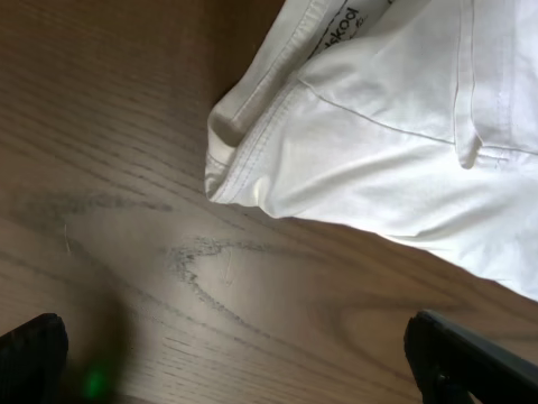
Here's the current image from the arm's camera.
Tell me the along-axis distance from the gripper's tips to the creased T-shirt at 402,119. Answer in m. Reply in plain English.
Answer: Moving straight along its axis, the tool tip reaches the level of the creased T-shirt at 402,119 after 0.127 m.
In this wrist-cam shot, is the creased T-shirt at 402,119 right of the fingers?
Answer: Yes
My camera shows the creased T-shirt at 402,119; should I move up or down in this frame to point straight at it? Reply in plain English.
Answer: In the wrist camera frame, the gripper points at the creased T-shirt at 402,119 by going up.
